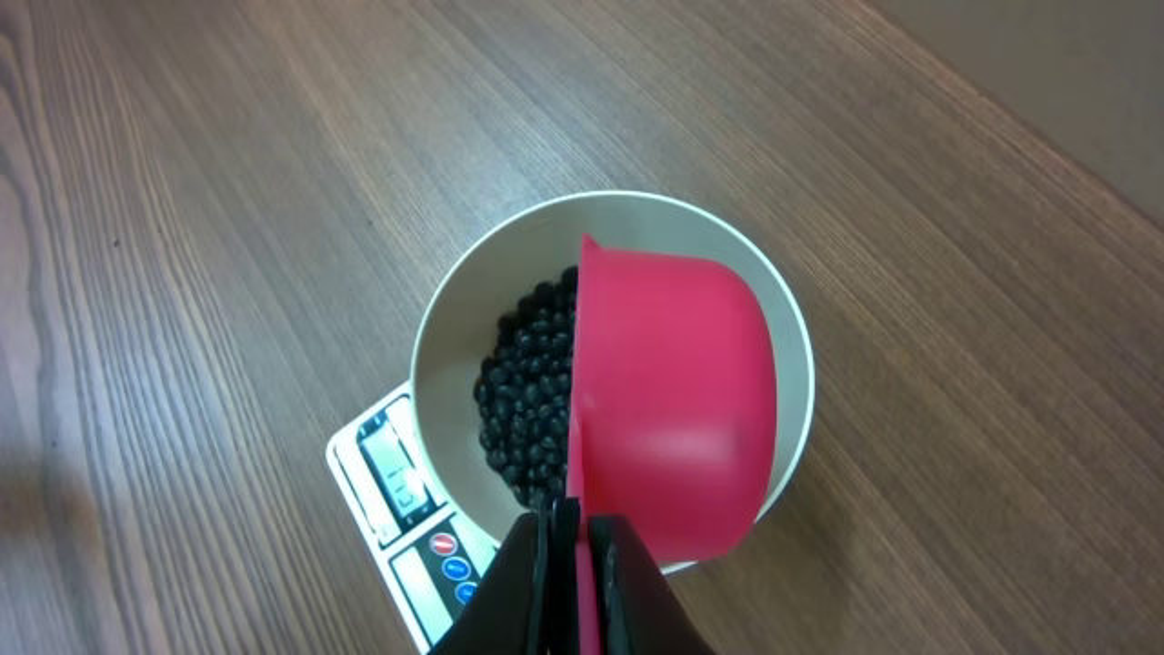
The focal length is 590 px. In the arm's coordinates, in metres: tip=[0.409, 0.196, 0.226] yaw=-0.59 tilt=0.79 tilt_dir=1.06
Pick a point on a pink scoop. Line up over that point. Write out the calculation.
Pink scoop: pixel (673, 399)
Going straight down, the gripper lands at: (574, 543)
Error right in the picture ~ 0.020 m
Error up in the picture ~ 0.031 m
Picture right, in the arm's axes = (cos(yaw), sin(yaw)) = (cos(-0.59), sin(-0.59)) = (0.831, -0.556)
Picture up, in the arm's axes = (-sin(yaw), cos(yaw)) = (0.556, 0.831)
Move = error right * picture right + error up * picture up = 0.020 * (0.831, -0.556) + 0.031 * (0.556, 0.831) = (0.034, 0.015) m
New position = tip + move = (0.409, 0.196) + (0.034, 0.015) = (0.443, 0.211) m
Length of the move = sqrt(0.034**2 + 0.015**2) = 0.037 m
Lined up to begin with (within 0.02 m)? 0.037 >= 0.02, so no
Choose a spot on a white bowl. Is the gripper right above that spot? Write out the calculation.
White bowl: pixel (641, 221)
Going straight down, the gripper lands at: (574, 543)
Error right in the picture ~ 0.018 m
Error up in the picture ~ 0.146 m
Picture right, in the arm's axes = (cos(yaw), sin(yaw)) = (cos(-0.59), sin(-0.59)) = (0.831, -0.556)
Picture up, in the arm's axes = (-sin(yaw), cos(yaw)) = (0.556, 0.831)
Move = error right * picture right + error up * picture up = 0.018 * (0.831, -0.556) + 0.146 * (0.556, 0.831) = (0.096, 0.111) m
New position = tip + move = (0.409, 0.196) + (0.096, 0.111) = (0.505, 0.307) m
Length of the move = sqrt(0.096**2 + 0.111**2) = 0.147 m
Lined up (within 0.02 m)? 0.147 >= 0.02, so no
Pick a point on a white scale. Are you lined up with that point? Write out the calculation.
White scale: pixel (430, 548)
Going straight down, the gripper lands at: (574, 543)
Error right in the picture ~ -0.096 m
Error up in the picture ~ -0.002 m
Picture right, in the arm's axes = (cos(yaw), sin(yaw)) = (cos(-0.59), sin(-0.59)) = (0.831, -0.556)
Picture up, in the arm's axes = (-sin(yaw), cos(yaw)) = (0.556, 0.831)
Move = error right * picture right + error up * picture up = -0.096 * (0.831, -0.556) + (-0.002) * (0.556, 0.831) = (-0.081, 0.052) m
New position = tip + move = (0.409, 0.196) + (-0.081, 0.052) = (0.328, 0.248) m
Length of the move = sqrt((-0.081)**2 + 0.052**2) = 0.096 m
Lined up (within 0.02 m)? 0.096 >= 0.02, so no
